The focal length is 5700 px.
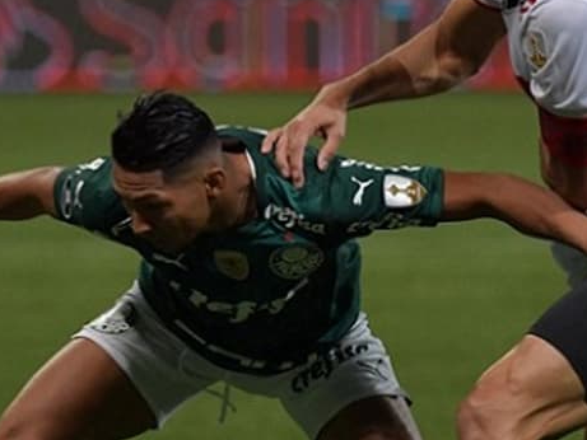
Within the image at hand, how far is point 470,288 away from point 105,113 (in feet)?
69.1

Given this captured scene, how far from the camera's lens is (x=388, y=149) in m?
44.6

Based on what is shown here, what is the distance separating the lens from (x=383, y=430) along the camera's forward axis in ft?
43.4

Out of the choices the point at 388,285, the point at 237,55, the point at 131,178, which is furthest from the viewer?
the point at 237,55

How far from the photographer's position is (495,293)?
30.1 metres

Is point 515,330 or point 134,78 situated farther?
point 134,78

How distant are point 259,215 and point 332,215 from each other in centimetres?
26

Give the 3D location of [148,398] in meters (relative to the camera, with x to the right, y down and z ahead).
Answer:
(-0.34, 0.42, 13.52)

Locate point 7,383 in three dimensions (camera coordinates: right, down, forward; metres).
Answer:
(-1.22, 0.70, 24.36)

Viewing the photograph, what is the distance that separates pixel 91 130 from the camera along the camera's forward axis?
47.7 meters

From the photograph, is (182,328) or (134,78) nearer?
(182,328)

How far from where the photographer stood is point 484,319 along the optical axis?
27961 millimetres

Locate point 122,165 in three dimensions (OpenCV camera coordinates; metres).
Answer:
(-0.36, -0.11, 12.05)

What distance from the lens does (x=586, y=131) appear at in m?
12.1

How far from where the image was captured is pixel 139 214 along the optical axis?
1218 centimetres

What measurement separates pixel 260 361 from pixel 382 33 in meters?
44.4

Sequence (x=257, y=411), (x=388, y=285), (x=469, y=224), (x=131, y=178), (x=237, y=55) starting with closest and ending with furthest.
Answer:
1. (x=131, y=178)
2. (x=257, y=411)
3. (x=388, y=285)
4. (x=469, y=224)
5. (x=237, y=55)

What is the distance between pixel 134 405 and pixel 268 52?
44756mm

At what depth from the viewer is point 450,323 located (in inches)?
1097

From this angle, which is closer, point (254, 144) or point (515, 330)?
point (254, 144)

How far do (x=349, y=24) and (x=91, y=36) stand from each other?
8.70 ft

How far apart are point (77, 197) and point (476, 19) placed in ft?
3.98

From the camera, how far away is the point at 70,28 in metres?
58.4
